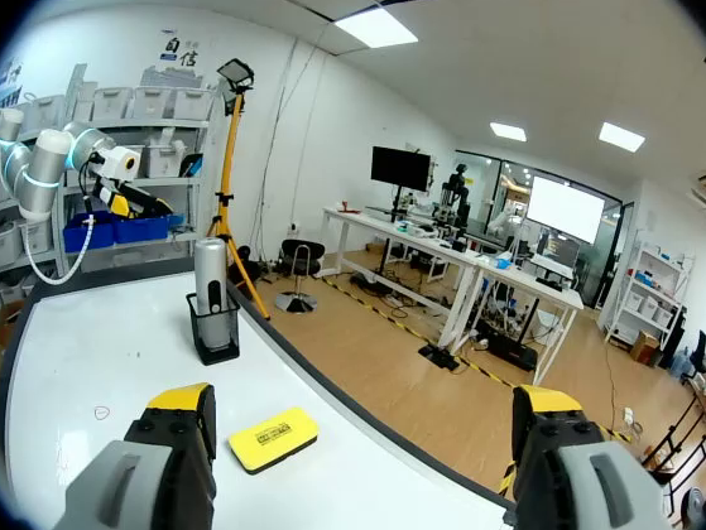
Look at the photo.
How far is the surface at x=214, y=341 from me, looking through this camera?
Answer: Roughly 38.1 centimetres.
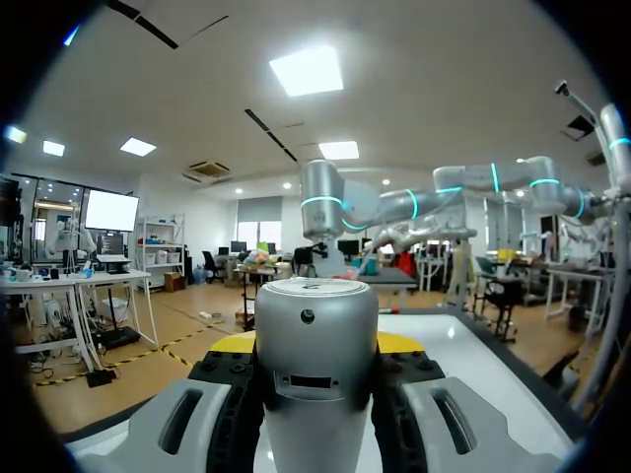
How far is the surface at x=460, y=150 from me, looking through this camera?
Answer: Roughly 260.8 centimetres.
